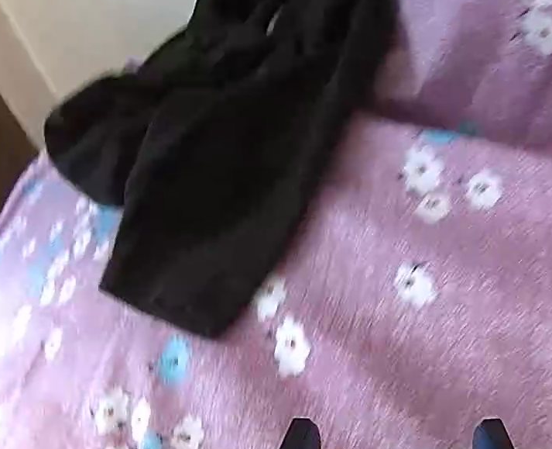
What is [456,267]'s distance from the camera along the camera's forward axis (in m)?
0.207

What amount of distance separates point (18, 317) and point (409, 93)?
35.7 centimetres

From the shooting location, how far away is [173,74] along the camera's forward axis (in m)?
0.351

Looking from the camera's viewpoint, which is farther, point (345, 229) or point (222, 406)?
point (345, 229)

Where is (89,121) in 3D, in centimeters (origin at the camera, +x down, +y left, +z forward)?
(-7.8, 13.9, 32.6)

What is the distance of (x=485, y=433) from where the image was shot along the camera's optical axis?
0.301 ft

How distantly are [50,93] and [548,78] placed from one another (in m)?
0.980

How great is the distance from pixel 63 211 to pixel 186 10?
391 mm

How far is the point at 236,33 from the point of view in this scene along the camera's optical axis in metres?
0.385

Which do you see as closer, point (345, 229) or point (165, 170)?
point (345, 229)

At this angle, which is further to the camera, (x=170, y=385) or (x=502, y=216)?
(x=170, y=385)

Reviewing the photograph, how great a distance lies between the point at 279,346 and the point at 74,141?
0.220 metres

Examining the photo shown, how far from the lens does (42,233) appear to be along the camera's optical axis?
448 mm

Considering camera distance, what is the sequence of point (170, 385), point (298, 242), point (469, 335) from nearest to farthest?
point (469, 335)
point (170, 385)
point (298, 242)

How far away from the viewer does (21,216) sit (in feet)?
1.688

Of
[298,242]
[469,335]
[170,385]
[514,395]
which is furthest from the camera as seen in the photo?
[298,242]

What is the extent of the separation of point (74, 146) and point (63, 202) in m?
0.157

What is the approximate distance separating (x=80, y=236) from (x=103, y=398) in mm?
181

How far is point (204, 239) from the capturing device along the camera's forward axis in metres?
0.284

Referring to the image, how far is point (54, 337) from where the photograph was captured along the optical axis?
320mm

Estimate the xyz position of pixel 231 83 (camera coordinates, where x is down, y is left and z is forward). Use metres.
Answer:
(-0.093, 0.033, 0.307)

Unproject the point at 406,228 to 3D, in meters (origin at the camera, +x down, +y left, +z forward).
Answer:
(0.001, -0.065, 0.235)

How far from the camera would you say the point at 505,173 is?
0.221 m
